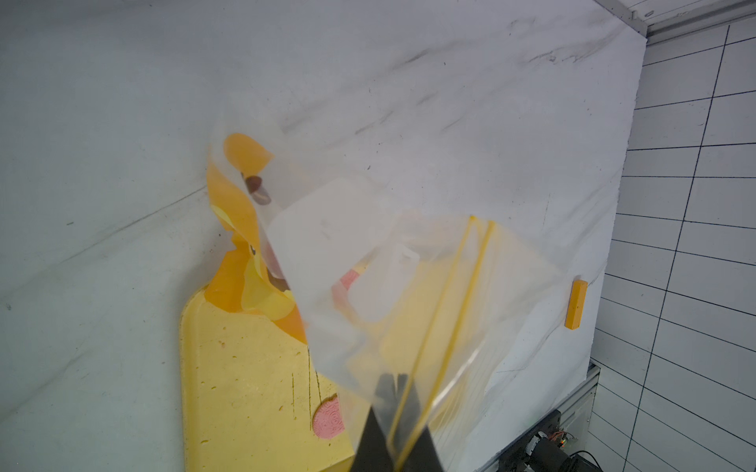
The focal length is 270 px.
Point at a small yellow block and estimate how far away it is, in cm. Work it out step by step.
Position in the image: (579, 286)
Edges: (571, 329), (581, 280)
Apparent span = sqrt((581 - 571)**2 + (329 - 280)**2) = 50 px
True span ~ 9.5 cm
Depth = focal length * true span / apparent span = 270 * 9.5 / 50 = 51.3 cm
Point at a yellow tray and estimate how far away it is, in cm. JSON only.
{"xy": [253, 389], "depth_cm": 22.8}
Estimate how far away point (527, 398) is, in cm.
51.0
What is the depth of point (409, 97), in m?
0.259
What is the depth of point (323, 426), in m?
0.270
